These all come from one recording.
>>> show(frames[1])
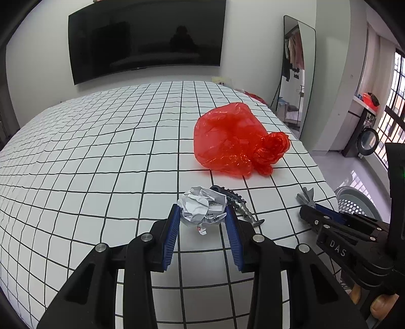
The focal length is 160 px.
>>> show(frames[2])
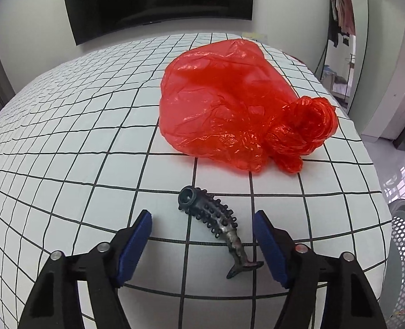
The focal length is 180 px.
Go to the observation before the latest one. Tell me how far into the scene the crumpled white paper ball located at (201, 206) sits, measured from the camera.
I'd say 0.112 metres.
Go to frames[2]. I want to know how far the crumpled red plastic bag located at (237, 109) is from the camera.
Depth: 0.119 metres.
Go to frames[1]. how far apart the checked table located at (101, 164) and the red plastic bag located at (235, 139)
Just about 0.215 metres.
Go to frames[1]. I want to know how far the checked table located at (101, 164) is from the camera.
I'd estimate 0.220 metres.
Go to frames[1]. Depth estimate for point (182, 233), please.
Its depth is about 0.157 metres.
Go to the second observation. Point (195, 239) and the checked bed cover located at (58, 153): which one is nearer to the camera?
That would be point (195, 239).
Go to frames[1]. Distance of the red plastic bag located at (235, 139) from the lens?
About 0.195 metres.
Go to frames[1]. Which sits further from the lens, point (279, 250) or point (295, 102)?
Point (295, 102), by depth.
